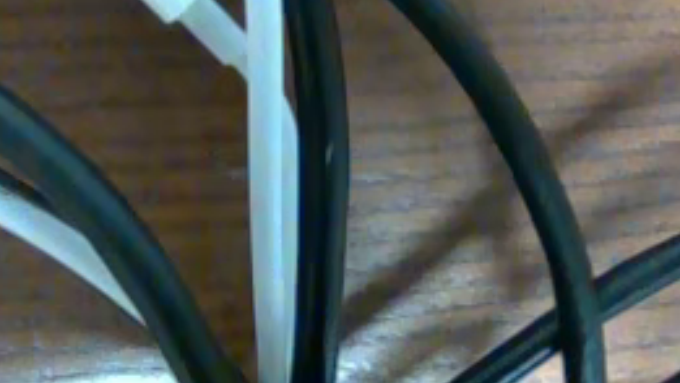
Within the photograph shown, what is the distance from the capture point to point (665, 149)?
11.7 cm

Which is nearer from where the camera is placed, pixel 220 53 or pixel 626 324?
pixel 220 53

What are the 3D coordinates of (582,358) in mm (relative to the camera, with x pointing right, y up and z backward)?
(29, -20, -106)

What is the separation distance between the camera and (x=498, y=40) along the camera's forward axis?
0.11 m

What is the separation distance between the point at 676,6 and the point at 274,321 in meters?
0.07

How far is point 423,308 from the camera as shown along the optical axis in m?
0.12

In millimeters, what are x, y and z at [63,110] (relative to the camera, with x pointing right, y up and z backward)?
(-33, 10, -98)

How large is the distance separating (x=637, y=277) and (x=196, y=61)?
0.06 meters

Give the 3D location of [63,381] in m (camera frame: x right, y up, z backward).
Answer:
(-0.035, -0.024, -0.107)

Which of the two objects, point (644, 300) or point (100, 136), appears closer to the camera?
point (100, 136)

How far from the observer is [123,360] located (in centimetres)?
10.8

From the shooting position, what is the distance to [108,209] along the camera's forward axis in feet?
0.26

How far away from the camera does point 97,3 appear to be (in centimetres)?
9.5

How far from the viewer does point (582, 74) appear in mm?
111

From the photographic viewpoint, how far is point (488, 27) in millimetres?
107

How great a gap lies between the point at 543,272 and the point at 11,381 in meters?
0.07

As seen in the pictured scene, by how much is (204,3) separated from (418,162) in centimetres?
3.4

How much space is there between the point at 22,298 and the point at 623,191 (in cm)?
8.0

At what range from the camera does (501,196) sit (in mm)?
113
